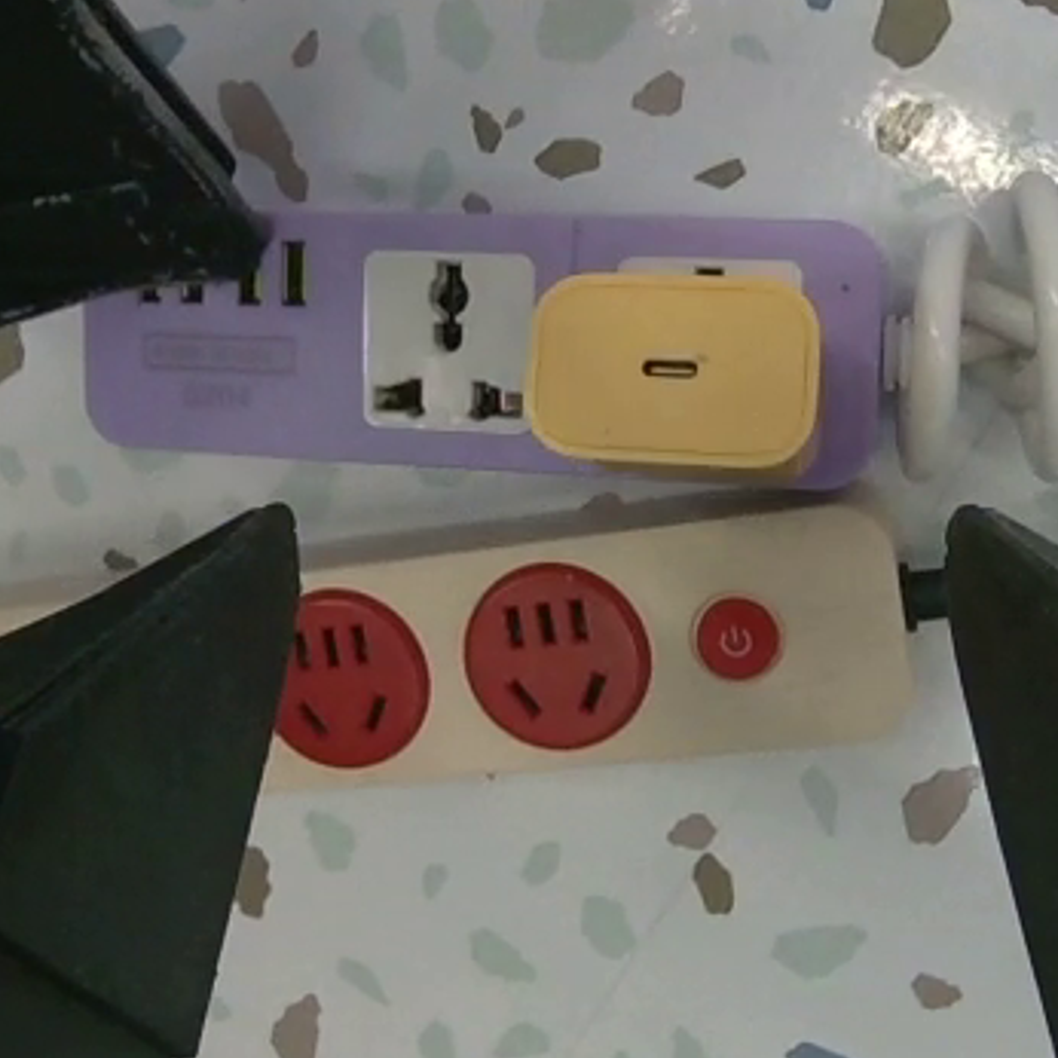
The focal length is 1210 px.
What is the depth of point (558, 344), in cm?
17.7
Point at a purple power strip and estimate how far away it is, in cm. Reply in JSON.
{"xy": [221, 371], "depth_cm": 23.8}
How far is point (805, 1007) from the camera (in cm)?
26.1
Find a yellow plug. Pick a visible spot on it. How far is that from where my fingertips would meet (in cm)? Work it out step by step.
Where the fingertips would meet: at (618, 537), depth ≈ 14.9 cm
Yellow plug: at (677, 374), depth ≈ 17.4 cm
Ahead = object depth − fingertip depth = 17.4 − 14.9 = 2.5 cm
Right of the fingertips ≈ 0.8 cm
Down from the fingertips ≈ -2.0 cm
Distance = √(ahead² + right² + down²) = √(2.5² + 0.8² + (-2.0)²) = 3.3 cm
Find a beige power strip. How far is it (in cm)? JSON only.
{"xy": [765, 634], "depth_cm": 22.3}
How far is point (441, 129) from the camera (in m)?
0.256
